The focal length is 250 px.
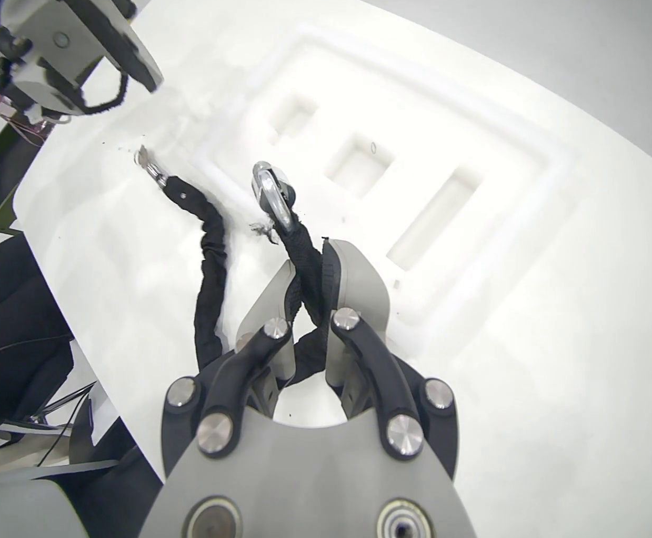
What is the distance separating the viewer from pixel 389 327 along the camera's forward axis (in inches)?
8.16

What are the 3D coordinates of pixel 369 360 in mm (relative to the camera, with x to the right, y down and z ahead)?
(12, 28, 76)

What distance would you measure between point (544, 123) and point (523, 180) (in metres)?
0.08

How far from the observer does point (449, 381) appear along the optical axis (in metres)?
0.22

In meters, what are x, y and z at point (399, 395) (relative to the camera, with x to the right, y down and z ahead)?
(0.019, 0.034, 0.067)

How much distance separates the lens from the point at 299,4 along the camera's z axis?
0.29m

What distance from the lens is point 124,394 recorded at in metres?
0.31

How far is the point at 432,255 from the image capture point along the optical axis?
0.685 feet

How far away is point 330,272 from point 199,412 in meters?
0.06

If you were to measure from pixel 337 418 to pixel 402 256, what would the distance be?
0.17m

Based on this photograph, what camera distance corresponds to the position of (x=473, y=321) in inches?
8.78

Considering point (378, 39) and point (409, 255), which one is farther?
point (378, 39)

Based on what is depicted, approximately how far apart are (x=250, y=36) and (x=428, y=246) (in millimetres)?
355

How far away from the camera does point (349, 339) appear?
8.3 cm

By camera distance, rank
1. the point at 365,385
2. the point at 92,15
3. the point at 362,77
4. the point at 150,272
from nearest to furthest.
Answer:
the point at 365,385
the point at 92,15
the point at 362,77
the point at 150,272

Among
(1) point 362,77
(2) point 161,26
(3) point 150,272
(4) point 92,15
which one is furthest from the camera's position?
(2) point 161,26

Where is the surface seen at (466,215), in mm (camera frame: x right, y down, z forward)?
(115, -44, 205)

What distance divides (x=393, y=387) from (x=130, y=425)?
0.39 meters

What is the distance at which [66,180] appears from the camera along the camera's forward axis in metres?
0.38

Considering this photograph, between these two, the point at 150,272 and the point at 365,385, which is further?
the point at 150,272

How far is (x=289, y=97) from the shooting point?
0.839ft

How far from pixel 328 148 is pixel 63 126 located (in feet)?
1.70

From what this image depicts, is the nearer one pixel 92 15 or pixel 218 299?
pixel 92 15
